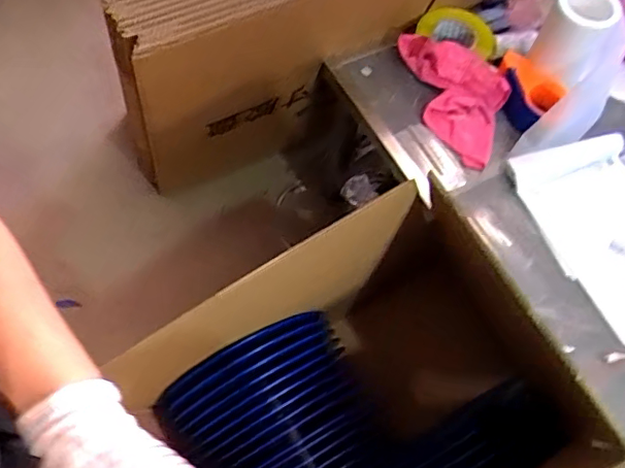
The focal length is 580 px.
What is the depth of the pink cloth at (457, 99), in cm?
104.2
